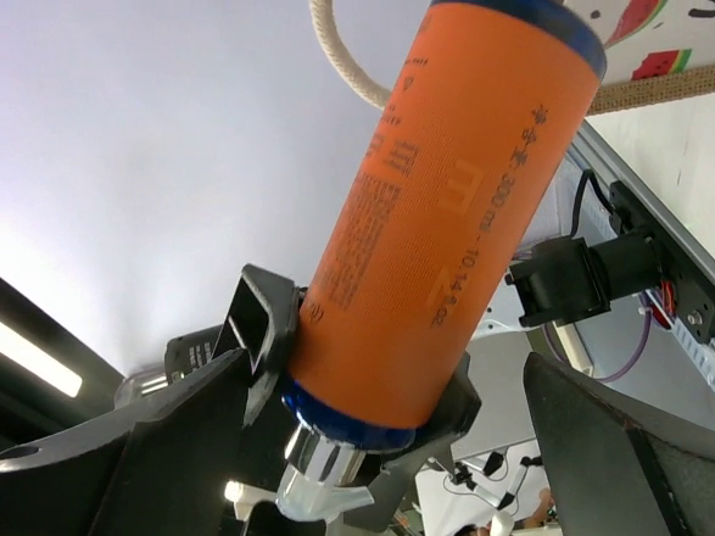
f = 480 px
- Is the orange label located at (491, 100) to your left, gripper-wise?
= No
- How far ahead along the tool axis is the orange label located at (491, 100) from the TCP, in meters? Number only.
= 0.037
